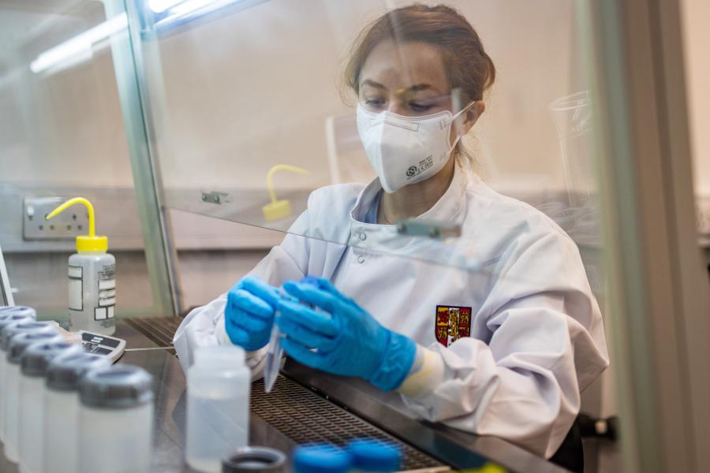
Need to know how much deeper the plastic sample bottle at 90,279 is than the blue nitrile glove at 341,337. I need it in feet.
=> 2.0 feet farther.
Give me the depth of the lab coat sleeve cuff at 424,374. I need it in feet.
=> Looks like 4.4 feet.
How far away from the viewer does the spot at pixel 436,135 sit? I need it in feet.
=> 4.5 feet.
Looking from the camera, how much further away is the spot at pixel 124,42 than the spot at pixel 222,48? I need it in feet.
=> 1.1 feet more distance.
Range to the white n95 face mask? I need it in feet.
=> The camera is 4.5 feet from the white n95 face mask.
what is distance between the lab coat sleeve cuff at 424,374 and the blue nitrile glove at 341,337
I need it in feet.
=> Approximately 0.4 feet.
Judging from the image, how far is the plastic sample bottle at 90,279 from the spot at pixel 124,42? I need it in feet.
=> 1.6 feet
